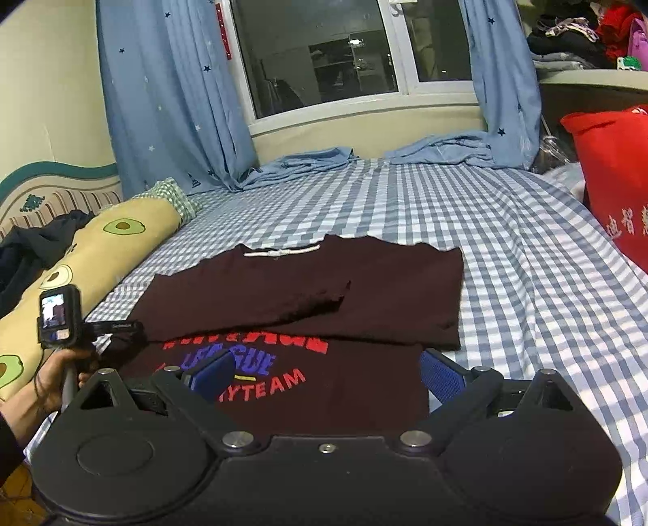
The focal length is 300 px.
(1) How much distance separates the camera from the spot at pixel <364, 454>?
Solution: 51 mm.
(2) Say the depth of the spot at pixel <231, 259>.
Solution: I'd say 648 mm.
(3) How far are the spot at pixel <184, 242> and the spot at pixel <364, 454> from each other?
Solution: I'd say 963 mm.
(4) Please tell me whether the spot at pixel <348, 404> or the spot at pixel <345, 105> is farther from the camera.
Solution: Probably the spot at pixel <345, 105>.
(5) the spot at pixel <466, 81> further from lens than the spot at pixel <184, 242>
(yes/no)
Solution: yes
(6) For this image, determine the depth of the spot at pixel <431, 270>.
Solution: The camera is 442 mm from the spot at pixel <431, 270>.
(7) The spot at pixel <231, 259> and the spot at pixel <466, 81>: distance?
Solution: The distance is about 1333 mm.
